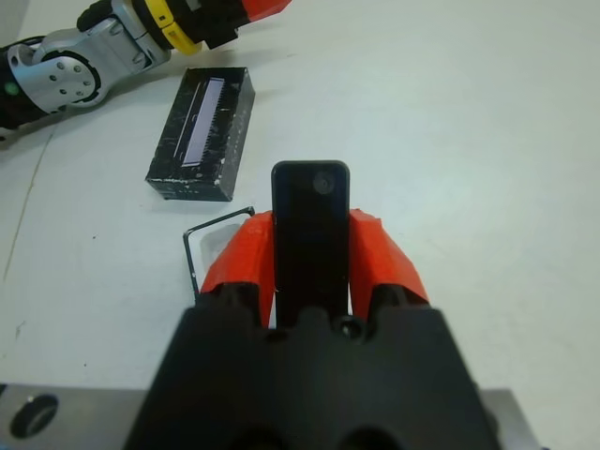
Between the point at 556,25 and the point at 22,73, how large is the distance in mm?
466

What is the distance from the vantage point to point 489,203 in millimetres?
187

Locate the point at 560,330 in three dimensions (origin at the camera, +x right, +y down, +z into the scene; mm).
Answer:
(141, 49, 154)

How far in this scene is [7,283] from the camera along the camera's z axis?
200 mm

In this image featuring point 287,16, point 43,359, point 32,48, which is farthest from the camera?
point 287,16

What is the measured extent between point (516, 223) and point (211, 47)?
28.3 centimetres

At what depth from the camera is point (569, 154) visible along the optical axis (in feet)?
0.637

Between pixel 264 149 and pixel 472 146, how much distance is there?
0.157 m

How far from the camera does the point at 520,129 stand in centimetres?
20.6

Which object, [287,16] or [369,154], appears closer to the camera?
[369,154]

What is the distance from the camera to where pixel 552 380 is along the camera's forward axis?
14.6 centimetres

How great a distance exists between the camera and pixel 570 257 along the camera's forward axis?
168 millimetres

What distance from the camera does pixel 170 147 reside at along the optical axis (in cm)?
20.1

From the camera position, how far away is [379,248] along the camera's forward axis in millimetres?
89

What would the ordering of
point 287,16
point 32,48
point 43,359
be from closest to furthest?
point 43,359, point 32,48, point 287,16

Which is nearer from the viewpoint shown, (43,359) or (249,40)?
(43,359)

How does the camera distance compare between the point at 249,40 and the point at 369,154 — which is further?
the point at 249,40

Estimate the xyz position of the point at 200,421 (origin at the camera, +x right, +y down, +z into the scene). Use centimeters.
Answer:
(-1.6, 2.7, 4.2)

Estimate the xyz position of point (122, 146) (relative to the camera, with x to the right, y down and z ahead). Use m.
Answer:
(-0.162, -0.083, 0.242)

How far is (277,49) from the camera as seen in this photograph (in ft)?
0.891

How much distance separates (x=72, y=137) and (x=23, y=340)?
0.179m

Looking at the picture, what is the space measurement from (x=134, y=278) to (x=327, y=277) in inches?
5.94

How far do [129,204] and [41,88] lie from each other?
135 millimetres
